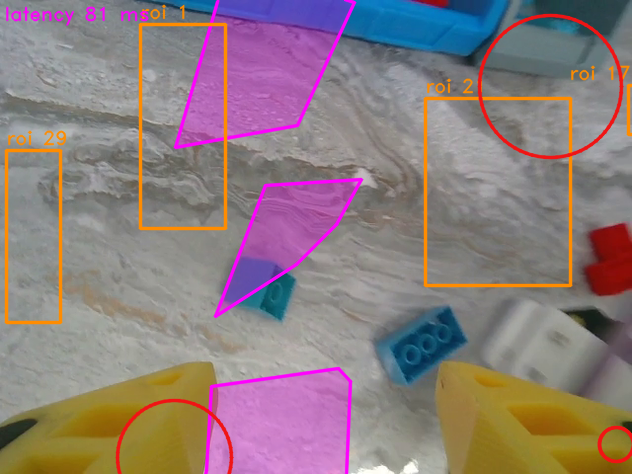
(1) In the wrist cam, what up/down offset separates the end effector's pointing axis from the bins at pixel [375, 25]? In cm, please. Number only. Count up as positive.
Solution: +9.3
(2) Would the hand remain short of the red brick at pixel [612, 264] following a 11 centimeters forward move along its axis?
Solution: Yep.
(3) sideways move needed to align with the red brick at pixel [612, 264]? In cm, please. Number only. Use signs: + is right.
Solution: +27.9
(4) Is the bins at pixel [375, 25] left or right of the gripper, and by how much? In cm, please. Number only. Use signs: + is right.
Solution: +4.0
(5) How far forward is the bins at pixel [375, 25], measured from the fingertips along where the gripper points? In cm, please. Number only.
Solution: 29.3
